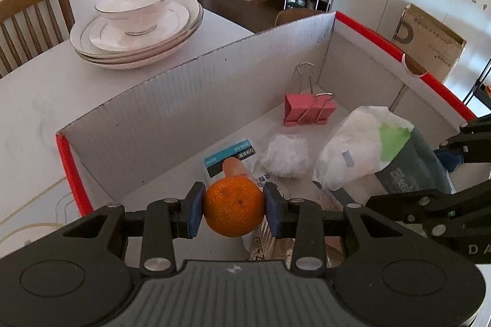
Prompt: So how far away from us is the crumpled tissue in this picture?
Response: Depth: 22.8 centimeters.

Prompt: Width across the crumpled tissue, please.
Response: That'd be about 4.4 centimeters.

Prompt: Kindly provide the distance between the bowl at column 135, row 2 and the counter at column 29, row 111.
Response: I'd say 22.0 centimeters.

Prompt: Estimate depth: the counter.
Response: I'd estimate 28.8 centimeters.

